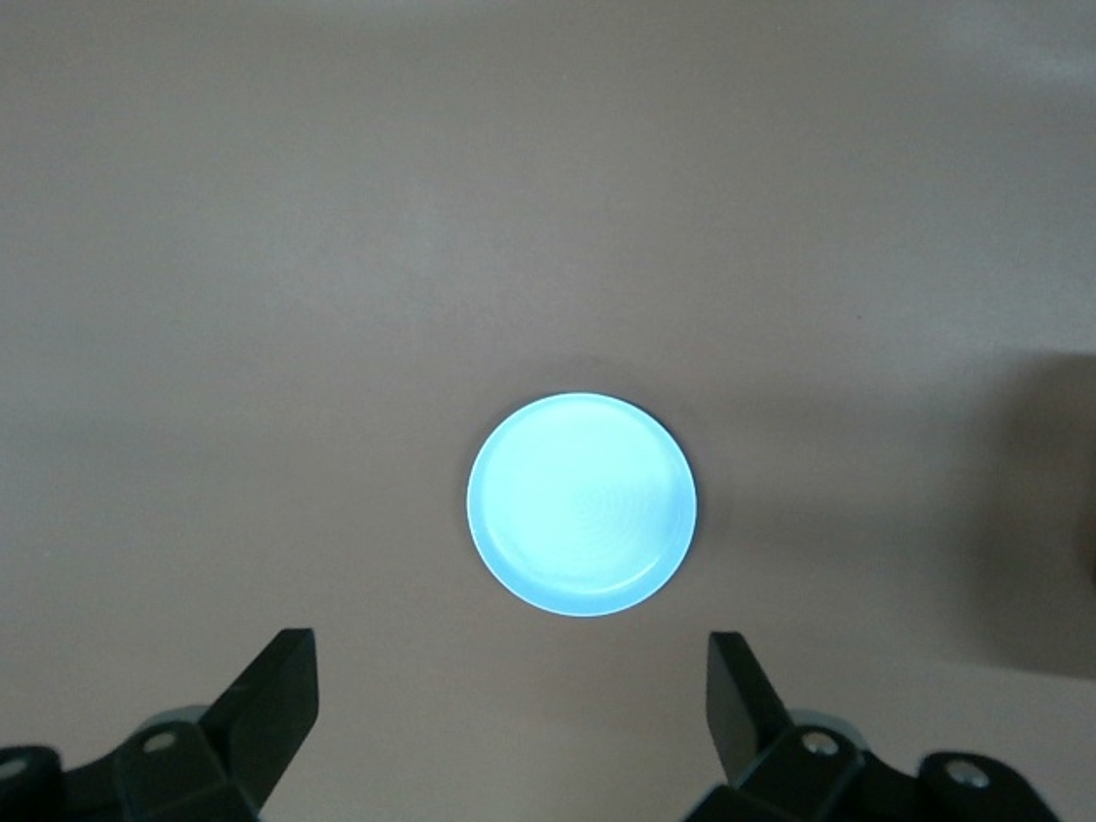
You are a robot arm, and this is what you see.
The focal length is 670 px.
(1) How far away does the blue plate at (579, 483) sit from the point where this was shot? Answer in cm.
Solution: Somewhere near 54.9cm.
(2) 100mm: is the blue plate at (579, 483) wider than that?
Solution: yes
